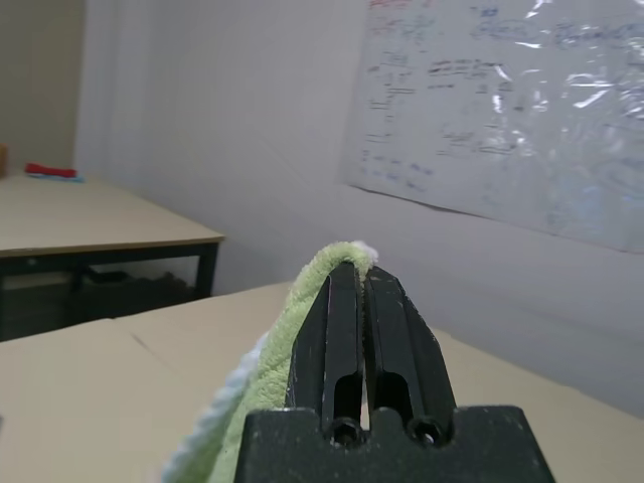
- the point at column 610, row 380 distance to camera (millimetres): 1011
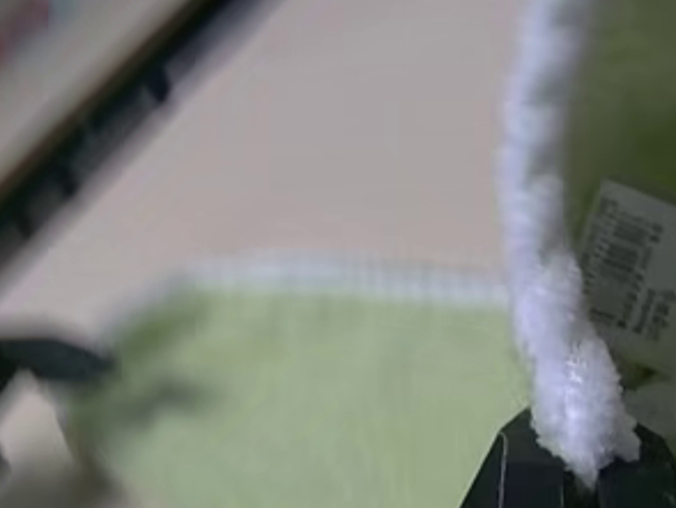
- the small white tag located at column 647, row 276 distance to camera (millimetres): 143
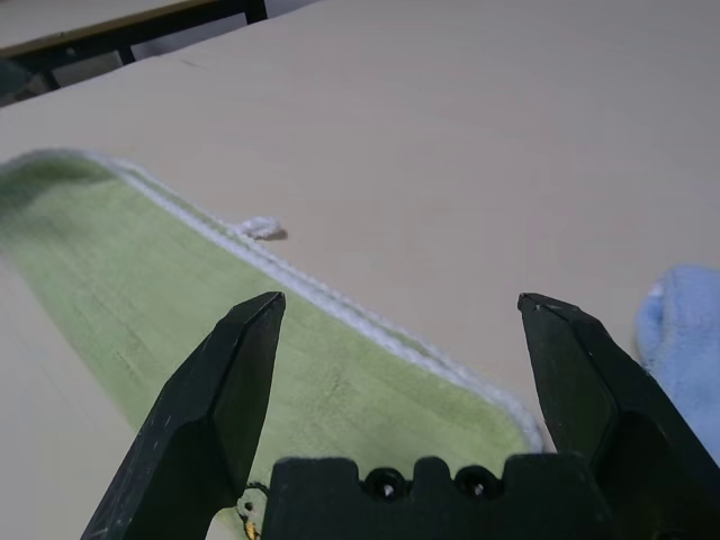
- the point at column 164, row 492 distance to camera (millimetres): 69
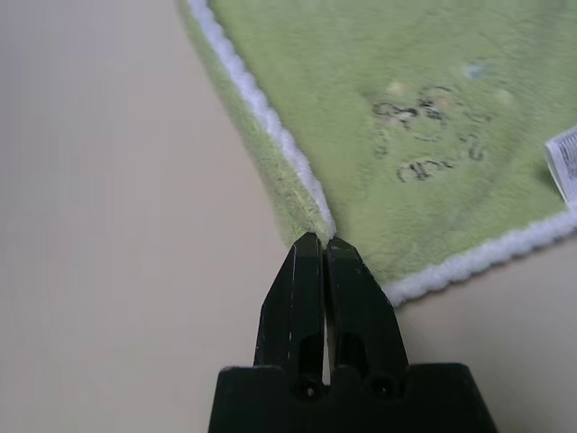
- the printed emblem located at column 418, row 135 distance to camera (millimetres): 154
